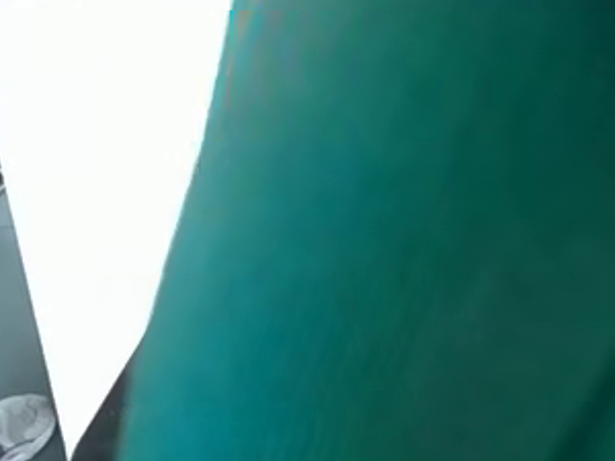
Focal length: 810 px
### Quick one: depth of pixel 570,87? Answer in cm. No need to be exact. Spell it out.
Seven centimetres

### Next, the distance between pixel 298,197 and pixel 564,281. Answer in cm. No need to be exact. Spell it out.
Four centimetres

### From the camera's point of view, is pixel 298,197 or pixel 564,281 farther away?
Pixel 564,281

